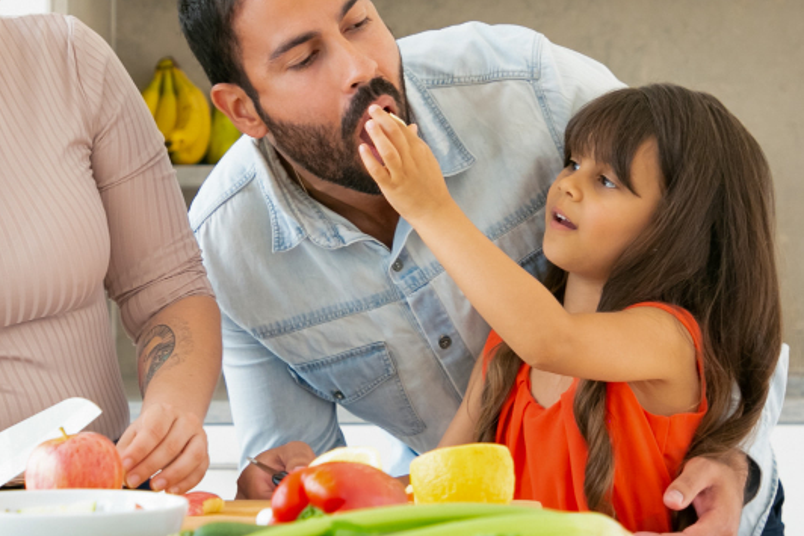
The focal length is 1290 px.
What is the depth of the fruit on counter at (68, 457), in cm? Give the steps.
Edges: (25, 469), (124, 468)
Real size ≈ 7.4 cm
Size in pixels = √((124 − 25)² + (469 − 468)²) = 99 px
Distance from the camera = focal length × real size / size in pixels = 1290 × 7.4 / 99 = 96.4 cm
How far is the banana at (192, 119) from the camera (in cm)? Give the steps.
Edges: (180, 68), (178, 164)
Real size ≈ 19.7 cm
Size in pixels = √((180 − 178)² + (164 − 68)²) = 96 px
Distance from the camera = focal length × real size / size in pixels = 1290 × 19.7 / 96 = 264.7 cm
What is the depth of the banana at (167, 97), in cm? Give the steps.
Edges: (171, 60), (167, 145)
Real size ≈ 17.7 cm
Size in pixels = √((171 − 167)² + (145 − 60)²) = 85 px
Distance from the camera = focal length × real size / size in pixels = 1290 × 17.7 / 85 = 268.6 cm
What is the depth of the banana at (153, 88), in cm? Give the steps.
Edges: (159, 69), (149, 114)
Real size ≈ 9.7 cm
Size in pixels = √((159 − 149)² + (114 − 69)²) = 46 px
Distance from the camera = focal length × real size / size in pixels = 1290 × 9.7 / 46 = 272.0 cm
